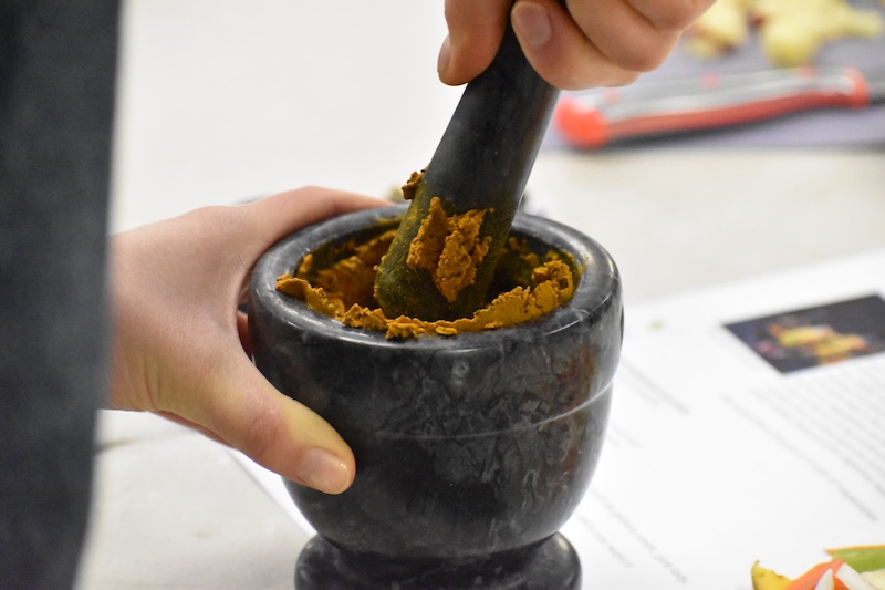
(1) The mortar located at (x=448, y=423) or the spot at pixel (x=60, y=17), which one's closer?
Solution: spot at pixel (x=60, y=17)
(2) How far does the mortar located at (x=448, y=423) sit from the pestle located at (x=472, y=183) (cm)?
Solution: 7.9
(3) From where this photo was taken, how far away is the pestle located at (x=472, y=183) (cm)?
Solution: 53.5
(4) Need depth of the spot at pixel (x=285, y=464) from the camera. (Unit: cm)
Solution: 50.4
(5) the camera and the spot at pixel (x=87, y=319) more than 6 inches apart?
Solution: yes
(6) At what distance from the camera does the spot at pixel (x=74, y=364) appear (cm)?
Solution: 38.0
